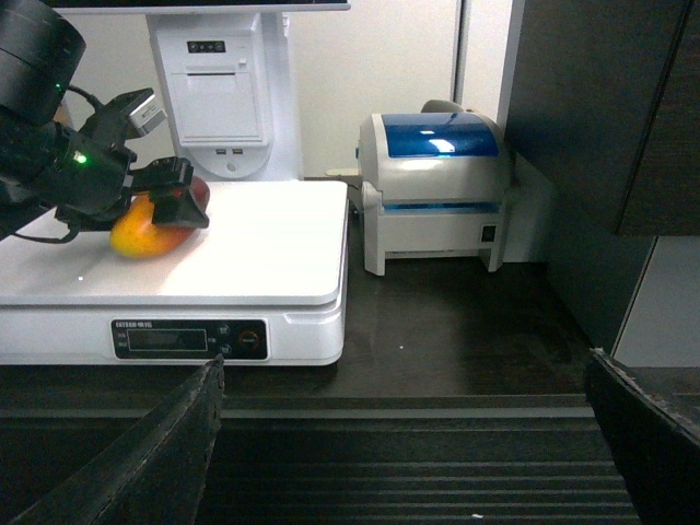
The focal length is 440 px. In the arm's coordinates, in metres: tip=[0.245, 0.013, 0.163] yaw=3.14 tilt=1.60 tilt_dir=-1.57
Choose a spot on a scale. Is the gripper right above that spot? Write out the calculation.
Scale: at (63, 301)
Going straight down, the gripper lands: below the image
Gap right in the image ≈ -0.253 m
Gap up in the image ≈ 0.226 m
Image right, in the arm's axes = (cos(yaw), sin(yaw)) = (cos(3.14), sin(3.14)) = (-1.000, 0.002)
Image up, in the arm's axes = (-sin(yaw), cos(yaw)) = (-0.002, -1.000)
Move = gap right · image right + gap up · image up = -0.253 · (-1.000, 0.002) + 0.226 · (-0.002, -1.000) = (0.253, -0.227) m
Goal = tip + move = (0.245, 0.013) + (0.253, -0.227) = (0.498, -0.214) m
Distance to move = √(0.253² + (-0.227)²) = 0.340 m
Lined up (within 0.02 m)? 0.340 ≥ 0.02, so no
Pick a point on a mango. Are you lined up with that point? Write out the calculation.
Mango: at (137, 237)
Going straight down, the gripper lands: below the image
Gap right in the image ≈ -0.203 m
Gap up in the image ≈ 0.270 m
Image right, in the arm's axes = (cos(yaw), sin(yaw)) = (cos(3.14), sin(3.14)) = (-1.000, 0.002)
Image up, in the arm's axes = (-sin(yaw), cos(yaw)) = (-0.002, -1.000)
Move = gap right · image right + gap up · image up = -0.203 · (-1.000, 0.002) + 0.270 · (-0.002, -1.000) = (0.202, -0.270) m
Goal = tip + move = (0.245, 0.013) + (0.202, -0.270) = (0.447, -0.257) m
Distance to move = √(0.202² + (-0.270)²) = 0.337 m
Lined up (within 0.02 m)? 0.337 ≥ 0.02, so no
